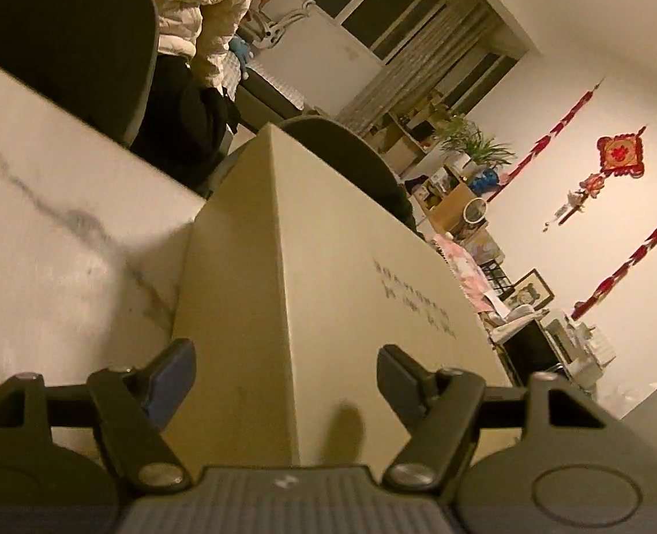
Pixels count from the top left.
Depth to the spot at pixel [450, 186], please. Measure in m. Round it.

about 3.42 metres

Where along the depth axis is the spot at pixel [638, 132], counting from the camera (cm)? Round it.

about 227 centimetres

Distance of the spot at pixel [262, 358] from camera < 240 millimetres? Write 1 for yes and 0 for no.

1

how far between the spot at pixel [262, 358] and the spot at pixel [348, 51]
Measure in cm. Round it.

about 473 centimetres

